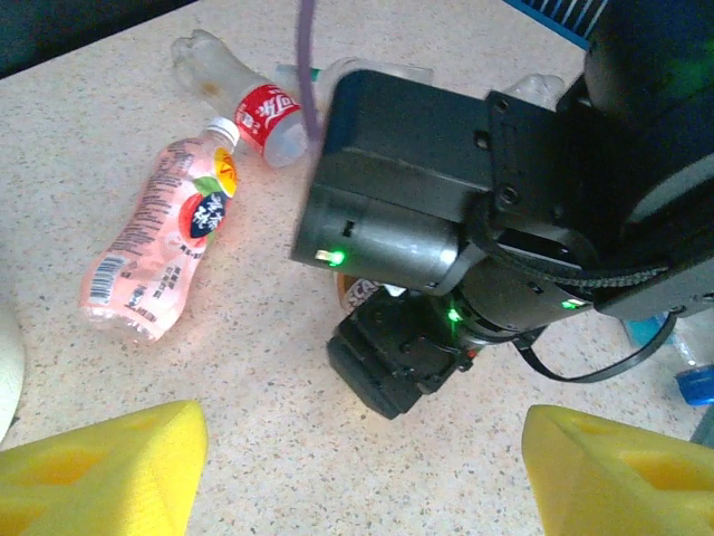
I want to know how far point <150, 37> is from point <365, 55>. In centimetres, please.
Approx. 25.7 centimetres

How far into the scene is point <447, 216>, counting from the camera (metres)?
Approx. 0.135 metres

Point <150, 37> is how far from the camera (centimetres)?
Approx. 51.1 centimetres

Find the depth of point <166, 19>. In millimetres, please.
Approx. 530 millimetres

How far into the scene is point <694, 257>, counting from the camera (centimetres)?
Approx. 9.9 centimetres

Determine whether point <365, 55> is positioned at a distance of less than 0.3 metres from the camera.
No

